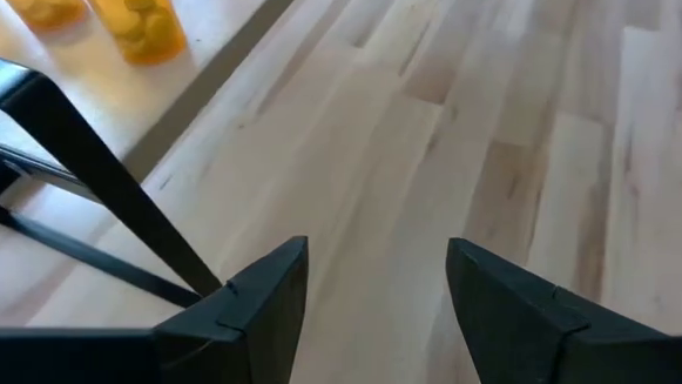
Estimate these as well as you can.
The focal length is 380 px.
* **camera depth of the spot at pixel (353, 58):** 35.6 cm
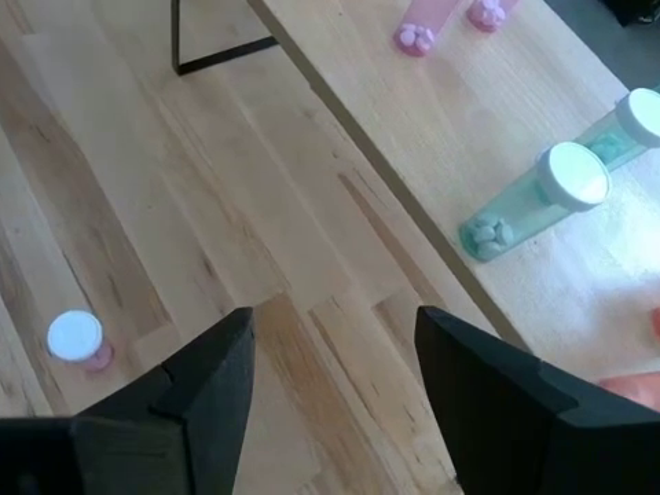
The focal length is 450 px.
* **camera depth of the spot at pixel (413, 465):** 31.9 cm
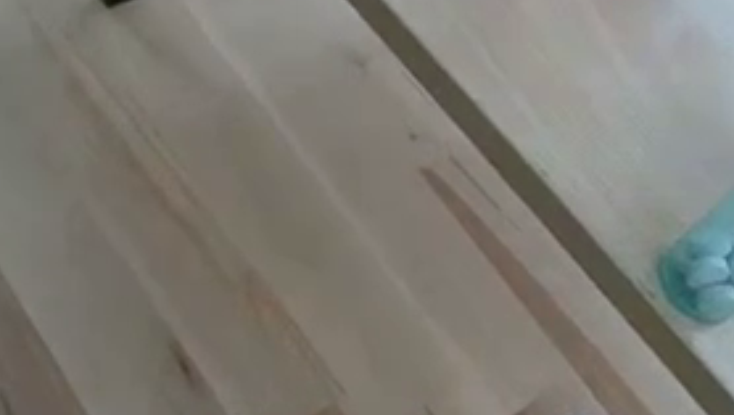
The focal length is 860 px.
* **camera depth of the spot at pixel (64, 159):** 35.9 cm
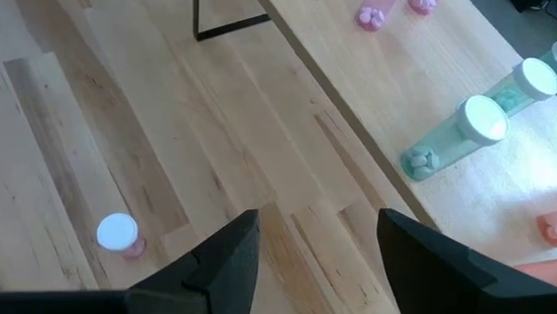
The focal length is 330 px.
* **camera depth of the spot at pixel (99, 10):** 38.3 cm
